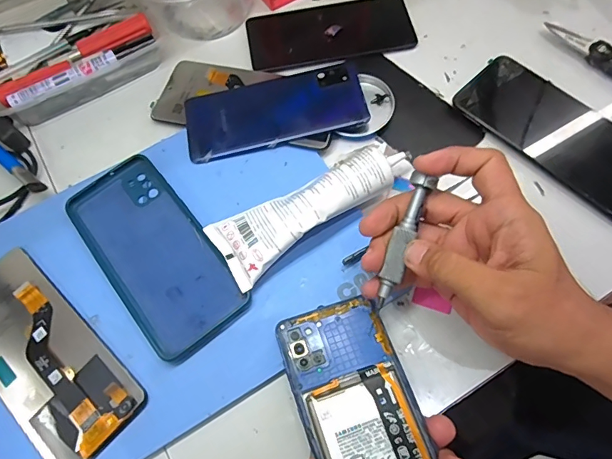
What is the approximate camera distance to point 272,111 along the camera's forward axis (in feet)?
1.268

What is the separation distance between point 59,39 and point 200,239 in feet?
0.812

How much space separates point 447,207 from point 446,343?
0.319ft

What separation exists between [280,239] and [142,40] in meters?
0.245

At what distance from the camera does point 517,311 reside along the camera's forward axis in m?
0.227

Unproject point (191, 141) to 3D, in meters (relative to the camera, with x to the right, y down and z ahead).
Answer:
(-0.099, -0.076, 0.382)

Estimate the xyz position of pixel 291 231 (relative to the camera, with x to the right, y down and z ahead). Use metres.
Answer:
(-0.010, 0.002, 0.311)

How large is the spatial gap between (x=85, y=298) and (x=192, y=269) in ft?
0.269

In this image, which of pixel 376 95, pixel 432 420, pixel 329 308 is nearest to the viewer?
pixel 432 420

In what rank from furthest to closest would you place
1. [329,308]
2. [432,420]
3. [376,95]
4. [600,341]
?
[376,95] > [329,308] > [432,420] > [600,341]

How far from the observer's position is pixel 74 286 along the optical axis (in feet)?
1.102

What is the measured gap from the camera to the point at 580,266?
1.123 feet

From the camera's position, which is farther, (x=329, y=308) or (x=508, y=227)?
(x=329, y=308)

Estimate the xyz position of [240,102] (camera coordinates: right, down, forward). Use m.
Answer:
(-0.058, -0.112, 0.393)

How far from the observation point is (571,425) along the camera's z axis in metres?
0.432

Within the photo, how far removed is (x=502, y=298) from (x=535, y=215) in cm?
5.8

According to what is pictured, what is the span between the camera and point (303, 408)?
0.280 metres

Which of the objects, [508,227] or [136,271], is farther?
[136,271]

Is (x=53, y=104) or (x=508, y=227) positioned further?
(x=53, y=104)

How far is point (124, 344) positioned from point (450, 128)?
31.2 centimetres

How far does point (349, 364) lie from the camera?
291 millimetres

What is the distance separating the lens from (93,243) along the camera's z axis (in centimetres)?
34.5

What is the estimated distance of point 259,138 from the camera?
0.377 m
